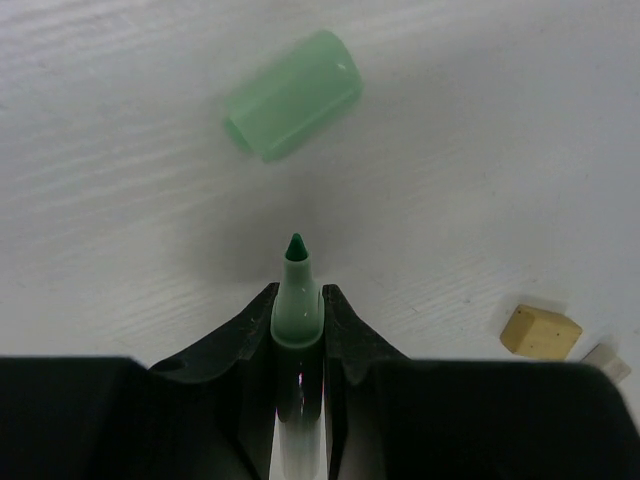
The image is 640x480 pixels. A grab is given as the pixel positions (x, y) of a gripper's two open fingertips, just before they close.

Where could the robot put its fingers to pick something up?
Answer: [[516, 362], [559, 291]]

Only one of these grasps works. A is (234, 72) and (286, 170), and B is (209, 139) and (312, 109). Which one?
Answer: A

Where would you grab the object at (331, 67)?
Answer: [[210, 31], [317, 194]]

